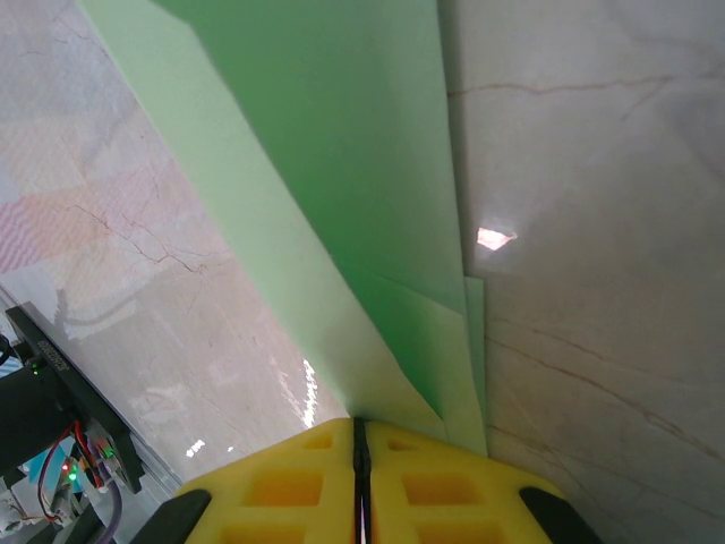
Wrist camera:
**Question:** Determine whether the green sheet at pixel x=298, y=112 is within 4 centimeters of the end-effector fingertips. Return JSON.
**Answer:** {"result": false}

